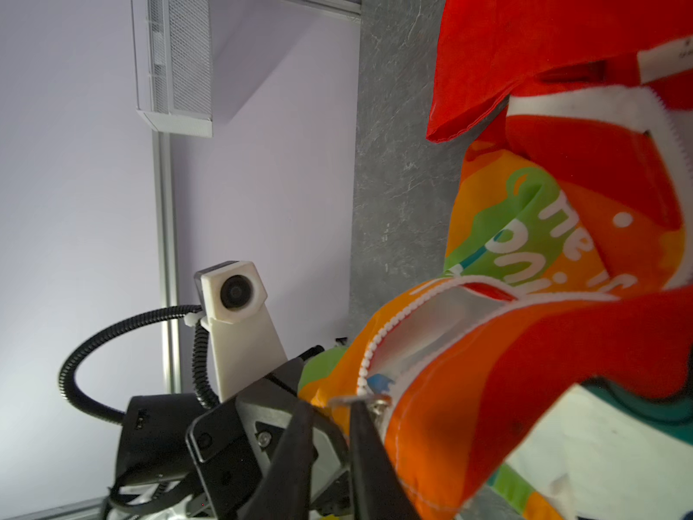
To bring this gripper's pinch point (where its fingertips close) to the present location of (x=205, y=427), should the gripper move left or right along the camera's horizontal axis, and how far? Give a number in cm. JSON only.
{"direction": "left", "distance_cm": 7.0}

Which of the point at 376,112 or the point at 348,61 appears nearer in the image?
the point at 376,112

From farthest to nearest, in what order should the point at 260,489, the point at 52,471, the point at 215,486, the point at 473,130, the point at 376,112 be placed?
the point at 52,471, the point at 376,112, the point at 473,130, the point at 215,486, the point at 260,489

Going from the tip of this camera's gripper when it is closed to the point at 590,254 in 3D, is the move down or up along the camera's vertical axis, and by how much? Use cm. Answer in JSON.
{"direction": "up", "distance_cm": 5.1}

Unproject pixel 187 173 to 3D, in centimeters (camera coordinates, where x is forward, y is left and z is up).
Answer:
(55.9, 32.1, 16.3)

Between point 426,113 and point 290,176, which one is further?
point 290,176

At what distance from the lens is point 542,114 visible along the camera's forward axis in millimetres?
204

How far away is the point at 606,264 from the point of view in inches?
7.38

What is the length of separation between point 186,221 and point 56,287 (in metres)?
0.257

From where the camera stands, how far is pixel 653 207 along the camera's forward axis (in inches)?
6.60

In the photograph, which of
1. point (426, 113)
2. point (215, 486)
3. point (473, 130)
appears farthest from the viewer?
point (426, 113)

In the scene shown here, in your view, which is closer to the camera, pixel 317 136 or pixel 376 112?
pixel 376 112

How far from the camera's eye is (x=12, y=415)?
1.736 feet

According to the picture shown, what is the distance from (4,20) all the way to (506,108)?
2.468 feet

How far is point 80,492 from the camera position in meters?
0.594

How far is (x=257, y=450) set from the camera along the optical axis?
159mm

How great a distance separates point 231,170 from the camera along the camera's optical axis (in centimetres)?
58.6

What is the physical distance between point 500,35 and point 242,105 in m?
0.496

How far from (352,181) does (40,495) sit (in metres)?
0.894

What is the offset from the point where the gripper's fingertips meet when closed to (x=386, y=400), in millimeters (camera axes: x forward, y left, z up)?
(19, -22, -3)

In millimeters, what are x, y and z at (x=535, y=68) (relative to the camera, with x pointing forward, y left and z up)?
(199, -125, 120)

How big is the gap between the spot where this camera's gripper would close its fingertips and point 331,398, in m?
0.035

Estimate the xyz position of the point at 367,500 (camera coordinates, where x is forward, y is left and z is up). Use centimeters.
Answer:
(5.9, -0.4, -4.4)

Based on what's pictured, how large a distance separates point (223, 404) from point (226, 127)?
0.551 m

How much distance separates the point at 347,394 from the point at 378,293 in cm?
41.3

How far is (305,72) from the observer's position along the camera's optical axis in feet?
1.940

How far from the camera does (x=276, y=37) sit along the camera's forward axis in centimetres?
56.3
